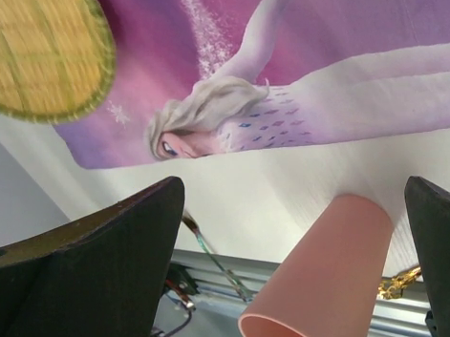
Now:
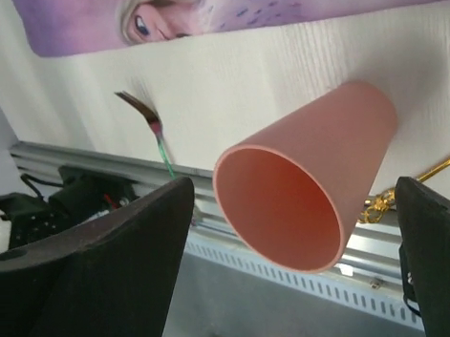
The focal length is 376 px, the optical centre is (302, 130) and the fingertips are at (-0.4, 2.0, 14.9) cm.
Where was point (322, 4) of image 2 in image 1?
[329, 133]
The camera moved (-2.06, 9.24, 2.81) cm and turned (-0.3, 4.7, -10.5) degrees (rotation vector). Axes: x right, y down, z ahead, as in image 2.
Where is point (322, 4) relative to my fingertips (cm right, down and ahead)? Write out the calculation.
Same point in image 1: (329, 133)
Lens distortion: small
Corrected for the turn = (329, 133) rotated by (0.3, -4.7, 10.5) degrees = (297, 133)
Shift in y = 133 - 4 = 129 px
Pixels from centre = 133 - 130 = 3 px
Depth = (focal length * move down - pixels from centre * move ahead) / shift = (376 * 9.24 - 3 * 2.81) / 129 = (3474.24 - 8.43) / 129 = 3465.81 / 129 = 26.9 cm
Right of the camera = (x - centre x) * depth / focal length = (322 - 302) * 26.9 / 376 = 1.4 cm
Down from the camera = (y - centre y) * depth / focal length = (4 - 130) * 26.9 / 376 = -9.0 cm
From the fingertips = (right, down, depth) - fingertips = (1.4, -9.0, 26.9) - (-0.4, 2.0, 14.9) = (1.8, -11.0, 12.0) cm
Is that point where the fingertips would close? no
